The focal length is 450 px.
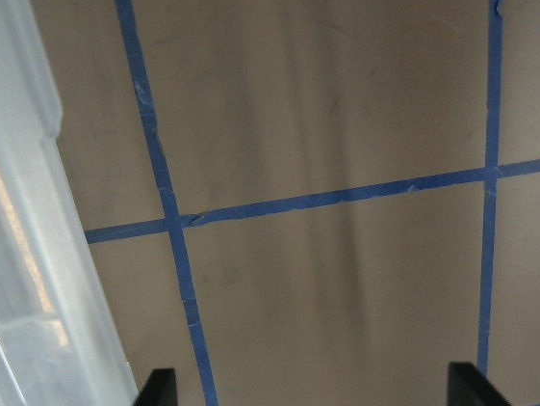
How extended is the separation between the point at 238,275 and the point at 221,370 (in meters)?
0.086

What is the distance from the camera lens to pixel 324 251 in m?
0.336

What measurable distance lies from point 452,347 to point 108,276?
0.286 m

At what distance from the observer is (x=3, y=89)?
10.82 inches

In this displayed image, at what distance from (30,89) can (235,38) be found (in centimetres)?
13.0

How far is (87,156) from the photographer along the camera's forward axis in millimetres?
296

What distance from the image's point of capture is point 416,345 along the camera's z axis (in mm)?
372

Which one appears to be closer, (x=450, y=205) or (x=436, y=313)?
(x=450, y=205)

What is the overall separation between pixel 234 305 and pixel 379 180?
14.3cm

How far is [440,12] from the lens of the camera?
0.292 m

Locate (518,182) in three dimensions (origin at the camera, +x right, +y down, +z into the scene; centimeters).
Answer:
(18.7, -1.5, 33.6)

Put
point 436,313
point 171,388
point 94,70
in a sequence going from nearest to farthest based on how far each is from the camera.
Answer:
point 171,388 < point 94,70 < point 436,313

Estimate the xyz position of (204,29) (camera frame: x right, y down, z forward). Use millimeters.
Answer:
(-40, -107, 280)

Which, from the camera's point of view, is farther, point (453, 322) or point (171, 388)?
point (453, 322)

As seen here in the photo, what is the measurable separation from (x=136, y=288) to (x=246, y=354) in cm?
10.3

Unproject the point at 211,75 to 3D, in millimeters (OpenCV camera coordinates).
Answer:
(-38, -81, 289)

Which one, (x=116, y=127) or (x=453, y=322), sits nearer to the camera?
(x=116, y=127)

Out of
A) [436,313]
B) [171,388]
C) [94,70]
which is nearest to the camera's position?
[171,388]

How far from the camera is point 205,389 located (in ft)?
1.189

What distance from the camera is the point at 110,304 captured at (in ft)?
1.081

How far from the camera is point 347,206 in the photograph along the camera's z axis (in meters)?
0.327

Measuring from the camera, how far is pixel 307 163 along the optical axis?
31.4 centimetres
